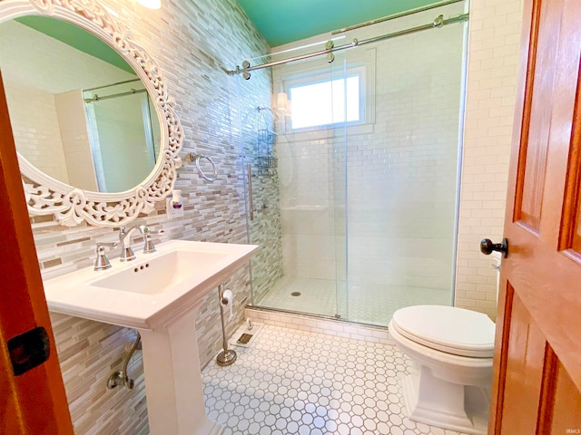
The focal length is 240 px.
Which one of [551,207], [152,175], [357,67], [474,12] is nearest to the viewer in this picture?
[551,207]

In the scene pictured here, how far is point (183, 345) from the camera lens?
90 cm

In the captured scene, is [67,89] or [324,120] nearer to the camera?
[67,89]

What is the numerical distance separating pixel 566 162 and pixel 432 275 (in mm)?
2145

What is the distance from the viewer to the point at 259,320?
1952 millimetres

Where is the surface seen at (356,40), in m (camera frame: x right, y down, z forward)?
(0.47, -1.26, 1.67)

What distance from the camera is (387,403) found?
3.94 ft

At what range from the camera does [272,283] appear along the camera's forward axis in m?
2.46

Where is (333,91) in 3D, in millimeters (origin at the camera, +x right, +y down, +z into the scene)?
(413, -1212, 2252)

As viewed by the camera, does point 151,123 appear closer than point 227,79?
Yes

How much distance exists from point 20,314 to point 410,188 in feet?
8.34

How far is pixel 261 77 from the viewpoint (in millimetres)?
2232

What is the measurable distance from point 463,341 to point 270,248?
1756 millimetres

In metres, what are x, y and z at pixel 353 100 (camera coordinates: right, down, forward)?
(0.61, -1.14, 2.29)

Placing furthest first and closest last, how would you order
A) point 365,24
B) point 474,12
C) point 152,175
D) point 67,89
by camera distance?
point 365,24 → point 474,12 → point 152,175 → point 67,89

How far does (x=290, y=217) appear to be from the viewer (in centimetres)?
263

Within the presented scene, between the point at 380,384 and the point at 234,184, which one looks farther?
the point at 234,184

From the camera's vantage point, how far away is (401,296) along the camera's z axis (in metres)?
2.19

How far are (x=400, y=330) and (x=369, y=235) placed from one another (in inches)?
56.9

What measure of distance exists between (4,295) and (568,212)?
842 millimetres

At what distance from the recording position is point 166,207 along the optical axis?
1.23 m

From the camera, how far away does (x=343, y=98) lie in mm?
2211

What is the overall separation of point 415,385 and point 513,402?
0.74 metres
